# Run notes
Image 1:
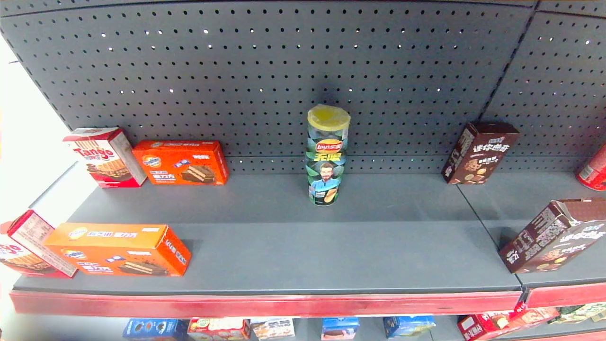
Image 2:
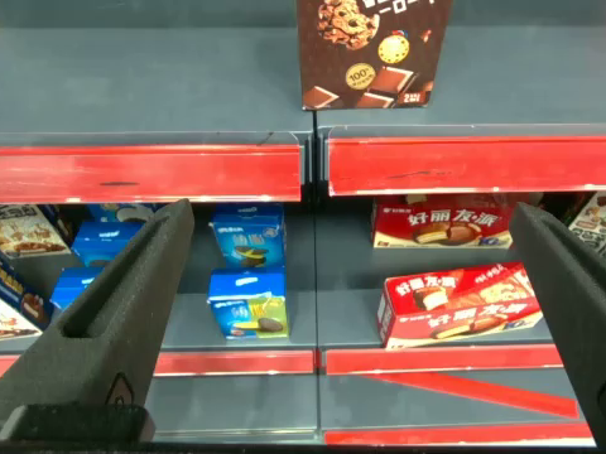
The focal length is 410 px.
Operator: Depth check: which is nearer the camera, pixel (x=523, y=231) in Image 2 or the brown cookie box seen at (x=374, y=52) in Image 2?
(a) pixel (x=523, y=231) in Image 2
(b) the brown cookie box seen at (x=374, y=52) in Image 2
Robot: a
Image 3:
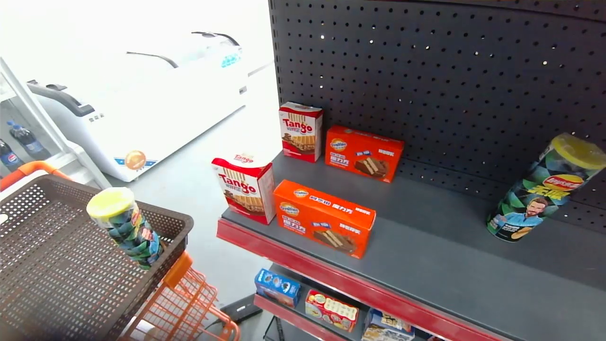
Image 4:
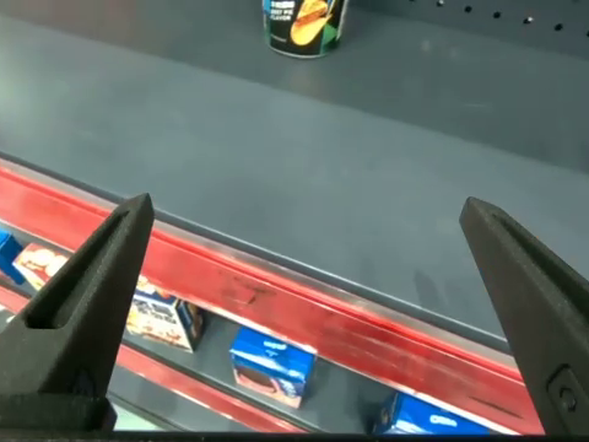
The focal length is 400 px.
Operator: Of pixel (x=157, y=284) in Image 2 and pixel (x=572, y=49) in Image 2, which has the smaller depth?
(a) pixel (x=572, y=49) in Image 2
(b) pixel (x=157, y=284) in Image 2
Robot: b
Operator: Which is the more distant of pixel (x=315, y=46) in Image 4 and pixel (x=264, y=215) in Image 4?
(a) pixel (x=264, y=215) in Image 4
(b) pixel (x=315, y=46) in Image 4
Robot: b
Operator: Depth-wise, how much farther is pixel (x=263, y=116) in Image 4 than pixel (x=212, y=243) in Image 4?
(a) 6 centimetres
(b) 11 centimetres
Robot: a
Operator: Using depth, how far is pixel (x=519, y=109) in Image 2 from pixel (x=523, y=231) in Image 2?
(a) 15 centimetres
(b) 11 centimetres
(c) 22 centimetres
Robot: c
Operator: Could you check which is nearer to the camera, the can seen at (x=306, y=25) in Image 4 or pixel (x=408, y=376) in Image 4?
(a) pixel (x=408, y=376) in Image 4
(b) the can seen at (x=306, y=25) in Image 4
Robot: a
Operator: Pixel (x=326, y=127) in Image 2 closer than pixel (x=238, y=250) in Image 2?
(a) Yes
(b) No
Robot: a
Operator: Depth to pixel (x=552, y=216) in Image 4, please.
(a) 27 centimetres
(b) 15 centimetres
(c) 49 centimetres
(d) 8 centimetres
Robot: a
